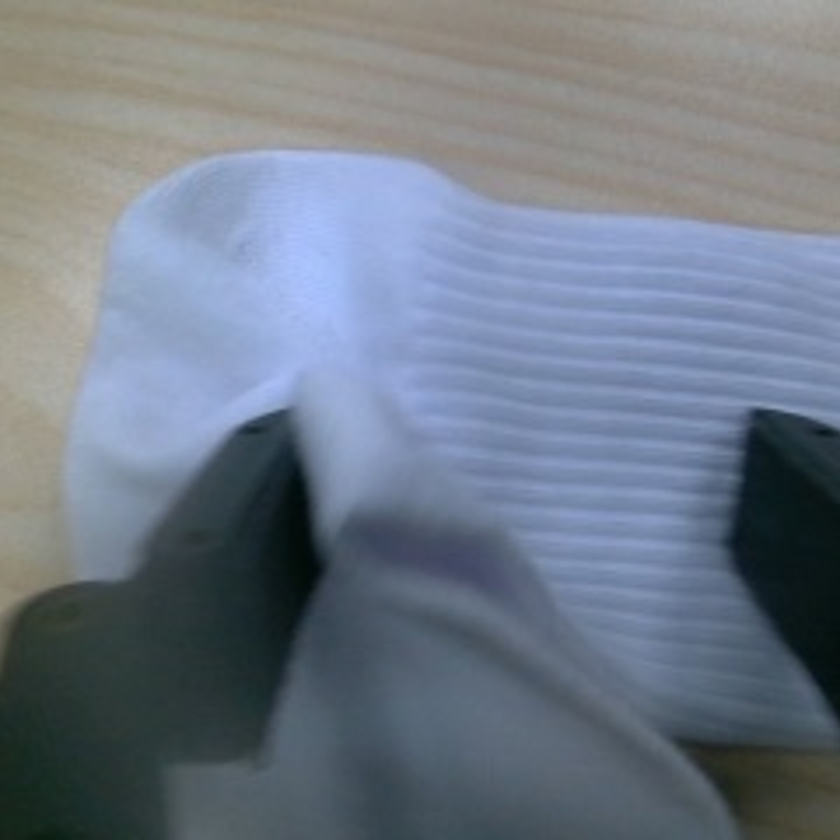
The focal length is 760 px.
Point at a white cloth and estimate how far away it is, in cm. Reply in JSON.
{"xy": [572, 341], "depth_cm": 9.4}
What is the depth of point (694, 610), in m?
0.09
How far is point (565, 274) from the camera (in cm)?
9.6
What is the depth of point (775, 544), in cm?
8.3
